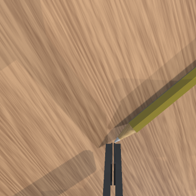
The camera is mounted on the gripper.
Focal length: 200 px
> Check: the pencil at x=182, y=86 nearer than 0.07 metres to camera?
No.
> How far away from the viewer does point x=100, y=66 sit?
0.114 metres.
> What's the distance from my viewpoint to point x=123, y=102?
0.126 metres.
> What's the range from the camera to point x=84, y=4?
0.100 metres.
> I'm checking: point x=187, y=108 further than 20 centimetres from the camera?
No.
